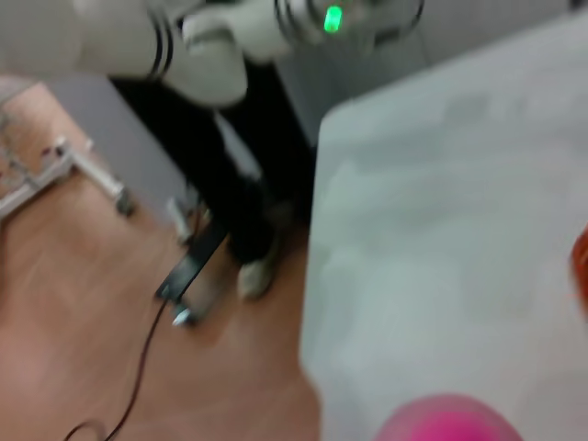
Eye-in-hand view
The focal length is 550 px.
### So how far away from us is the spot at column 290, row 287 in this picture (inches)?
70.7 in.

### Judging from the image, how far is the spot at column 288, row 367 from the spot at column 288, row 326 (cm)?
Around 14.0 cm, point to point.

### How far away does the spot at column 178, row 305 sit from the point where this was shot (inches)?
73.8 in from the camera.

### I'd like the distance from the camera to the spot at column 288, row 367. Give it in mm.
1577 mm, roughly.

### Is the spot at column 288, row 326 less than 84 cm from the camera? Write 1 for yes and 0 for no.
0

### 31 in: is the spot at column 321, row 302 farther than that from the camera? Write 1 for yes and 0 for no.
0

